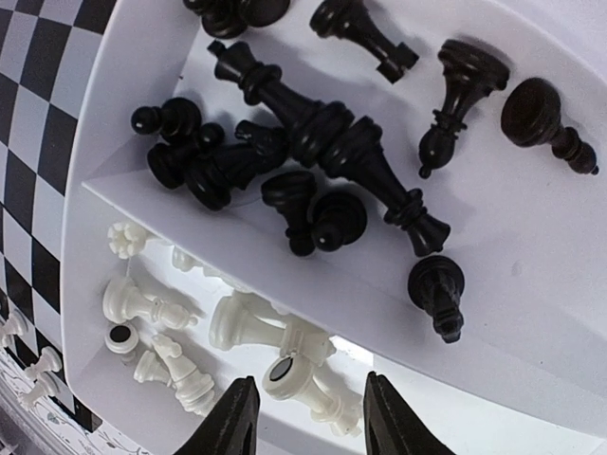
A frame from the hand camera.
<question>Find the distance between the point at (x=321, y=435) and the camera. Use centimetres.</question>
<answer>12.2 centimetres</answer>
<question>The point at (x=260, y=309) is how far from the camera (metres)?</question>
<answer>0.105 metres</answer>
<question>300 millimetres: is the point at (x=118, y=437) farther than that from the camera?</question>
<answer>no</answer>
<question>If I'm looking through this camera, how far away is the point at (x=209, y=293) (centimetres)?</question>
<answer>11.0 centimetres</answer>
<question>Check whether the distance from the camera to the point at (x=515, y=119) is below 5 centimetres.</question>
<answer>no</answer>
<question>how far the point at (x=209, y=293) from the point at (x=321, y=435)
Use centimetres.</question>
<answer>8.1 centimetres</answer>
